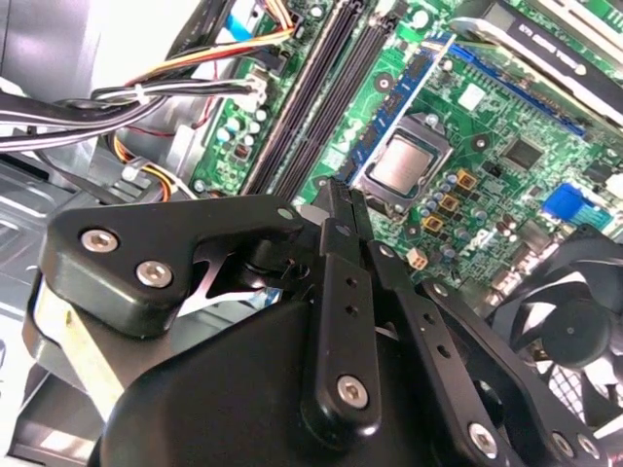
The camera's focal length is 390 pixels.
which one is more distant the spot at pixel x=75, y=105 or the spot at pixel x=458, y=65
The spot at pixel x=458, y=65
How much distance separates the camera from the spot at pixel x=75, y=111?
0.179m
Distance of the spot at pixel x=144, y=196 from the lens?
0.233m
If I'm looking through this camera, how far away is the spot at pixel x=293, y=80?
0.232m
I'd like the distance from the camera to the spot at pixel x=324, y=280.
0.092m
